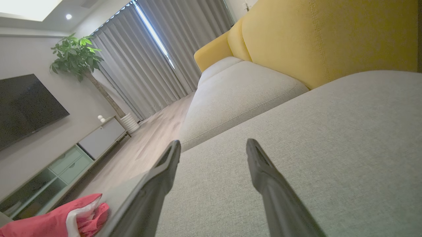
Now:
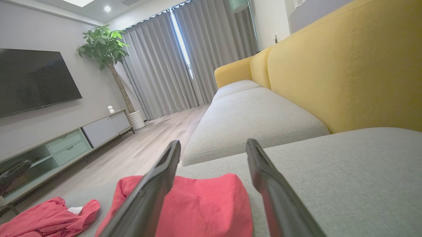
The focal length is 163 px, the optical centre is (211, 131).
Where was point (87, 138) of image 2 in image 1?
[86, 151]
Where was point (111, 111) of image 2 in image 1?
[102, 120]
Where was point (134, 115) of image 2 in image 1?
[126, 119]
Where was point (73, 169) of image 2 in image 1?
[82, 184]
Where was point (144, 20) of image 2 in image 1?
[109, 19]
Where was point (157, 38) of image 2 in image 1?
[127, 35]
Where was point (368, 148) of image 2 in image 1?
[338, 96]
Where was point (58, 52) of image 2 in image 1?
[32, 74]
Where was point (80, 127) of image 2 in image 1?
[76, 143]
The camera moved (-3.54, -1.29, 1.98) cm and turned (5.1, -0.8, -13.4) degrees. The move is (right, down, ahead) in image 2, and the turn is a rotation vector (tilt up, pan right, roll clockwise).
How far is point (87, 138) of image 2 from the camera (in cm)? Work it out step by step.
In image 1: (86, 151)
Lens distortion: small
Without the rotation = (86, 151) rotated by (-5.1, 0.8, 13.4) degrees = (86, 136)
Disparity in y = 136 − 138 = -2 px, too small to triangulate
Estimated depth ≈ 211.8 cm
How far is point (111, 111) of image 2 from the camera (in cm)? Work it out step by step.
In image 1: (102, 120)
Lens distortion: small
Without the rotation = (102, 120) rotated by (-5.1, 0.8, 13.4) degrees = (110, 110)
Disparity in x = 110 − 111 = -1 px, too small to triangulate
Estimated depth ≈ 286.9 cm
